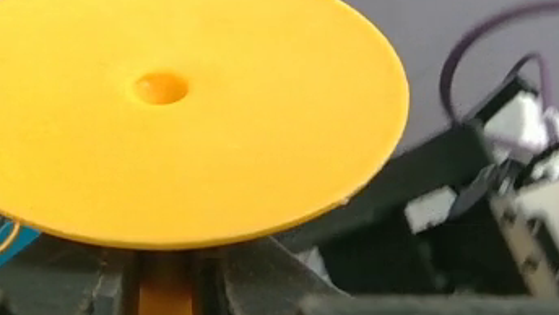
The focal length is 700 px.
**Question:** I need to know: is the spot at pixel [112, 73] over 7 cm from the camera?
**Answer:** yes

